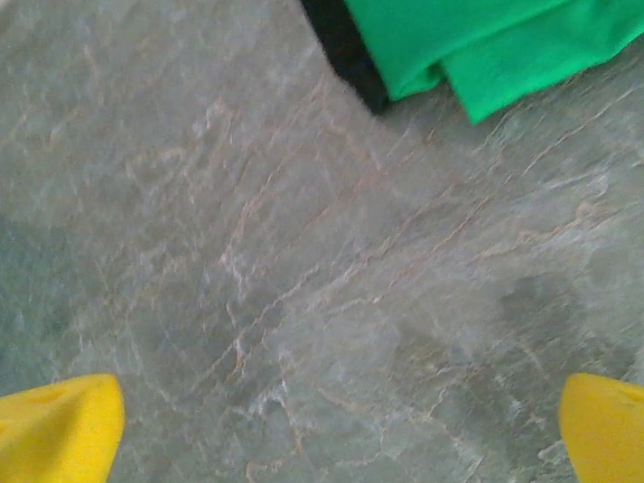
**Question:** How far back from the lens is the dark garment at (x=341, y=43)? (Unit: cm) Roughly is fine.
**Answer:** 20 centimetres

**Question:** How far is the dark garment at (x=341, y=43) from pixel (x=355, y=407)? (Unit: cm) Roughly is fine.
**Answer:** 16 centimetres

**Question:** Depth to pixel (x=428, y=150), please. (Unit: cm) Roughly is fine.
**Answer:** 19 centimetres

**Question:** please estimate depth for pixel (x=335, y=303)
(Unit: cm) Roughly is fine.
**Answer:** 20 centimetres

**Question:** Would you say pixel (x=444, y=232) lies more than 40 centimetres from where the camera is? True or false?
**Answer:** false

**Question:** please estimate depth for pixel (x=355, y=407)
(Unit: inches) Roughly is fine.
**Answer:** 8 inches

